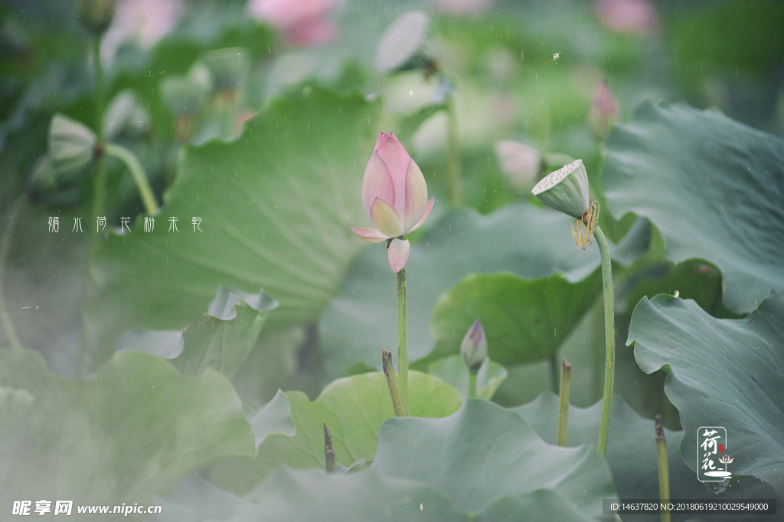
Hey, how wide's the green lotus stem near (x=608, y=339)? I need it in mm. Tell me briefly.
It's about 8 mm across.

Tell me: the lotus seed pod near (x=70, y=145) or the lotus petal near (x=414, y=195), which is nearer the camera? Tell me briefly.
The lotus petal is in front.

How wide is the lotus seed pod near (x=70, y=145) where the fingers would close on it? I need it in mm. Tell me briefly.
About 79 mm, judging by the image.

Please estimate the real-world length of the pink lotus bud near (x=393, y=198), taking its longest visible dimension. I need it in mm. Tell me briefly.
Around 125 mm long.

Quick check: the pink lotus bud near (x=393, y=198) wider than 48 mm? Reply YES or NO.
YES

